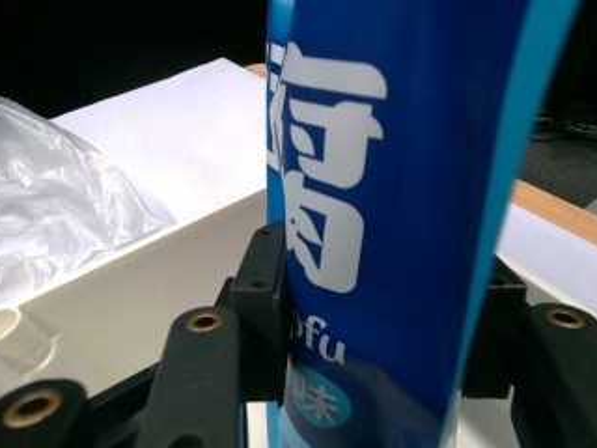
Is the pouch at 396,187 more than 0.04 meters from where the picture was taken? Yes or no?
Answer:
Yes.
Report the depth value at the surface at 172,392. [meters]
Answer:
0.056
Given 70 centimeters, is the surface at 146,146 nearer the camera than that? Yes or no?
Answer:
Yes.
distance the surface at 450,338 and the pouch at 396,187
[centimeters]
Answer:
2.2
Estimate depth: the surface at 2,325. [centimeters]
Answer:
17.2
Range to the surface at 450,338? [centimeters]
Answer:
5.4
